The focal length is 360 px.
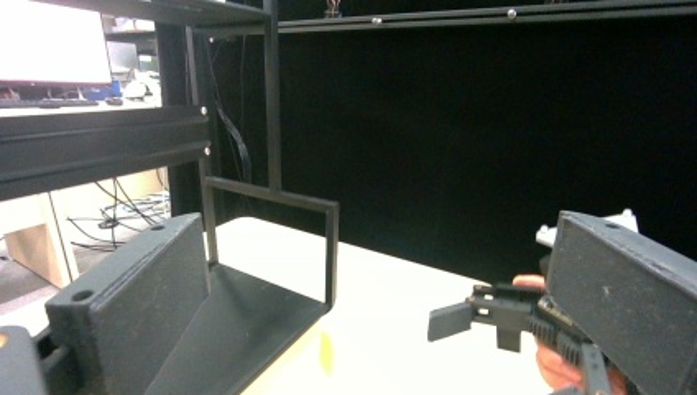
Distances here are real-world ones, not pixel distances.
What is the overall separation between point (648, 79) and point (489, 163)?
1.304ft

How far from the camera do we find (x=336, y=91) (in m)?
1.236

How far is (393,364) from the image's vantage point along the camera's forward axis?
33.3 cm

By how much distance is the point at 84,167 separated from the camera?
0.314m

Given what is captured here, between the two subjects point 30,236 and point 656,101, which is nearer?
point 656,101

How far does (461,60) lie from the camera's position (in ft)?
3.327

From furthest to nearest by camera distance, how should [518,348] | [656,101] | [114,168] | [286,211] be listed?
[286,211]
[656,101]
[114,168]
[518,348]

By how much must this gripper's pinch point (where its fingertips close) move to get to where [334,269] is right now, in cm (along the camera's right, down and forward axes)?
(-2.5, 6.8, 26.4)

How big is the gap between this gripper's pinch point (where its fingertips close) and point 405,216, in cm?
110.5

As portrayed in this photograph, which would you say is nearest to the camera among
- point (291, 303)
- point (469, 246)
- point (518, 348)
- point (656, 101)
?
point (518, 348)

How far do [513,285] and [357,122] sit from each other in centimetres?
100.6

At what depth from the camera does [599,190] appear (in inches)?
36.27

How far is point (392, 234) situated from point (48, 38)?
1743 mm

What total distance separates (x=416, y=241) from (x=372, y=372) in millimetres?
903

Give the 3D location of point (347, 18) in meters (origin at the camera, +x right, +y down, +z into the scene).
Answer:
(-0.003, -0.570, 1.132)

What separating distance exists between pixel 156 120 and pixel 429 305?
1.193 feet

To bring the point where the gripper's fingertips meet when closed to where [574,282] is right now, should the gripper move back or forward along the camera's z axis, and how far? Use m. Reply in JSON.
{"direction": "back", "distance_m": 0.028}

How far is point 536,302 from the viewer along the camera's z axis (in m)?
0.252

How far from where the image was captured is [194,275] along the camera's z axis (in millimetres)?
88

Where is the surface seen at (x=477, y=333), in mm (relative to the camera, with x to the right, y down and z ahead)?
(136, 143, 375)

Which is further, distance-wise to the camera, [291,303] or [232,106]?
[232,106]

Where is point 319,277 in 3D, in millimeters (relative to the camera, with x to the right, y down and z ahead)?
(-38, 105, 472)

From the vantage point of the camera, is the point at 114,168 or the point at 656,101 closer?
the point at 114,168

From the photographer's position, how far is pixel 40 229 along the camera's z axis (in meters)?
1.443

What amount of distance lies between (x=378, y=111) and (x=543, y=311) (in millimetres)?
999

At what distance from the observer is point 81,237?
1756 millimetres

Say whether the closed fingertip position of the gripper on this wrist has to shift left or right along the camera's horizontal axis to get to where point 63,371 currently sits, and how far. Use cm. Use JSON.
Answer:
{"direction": "left", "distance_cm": 5.3}
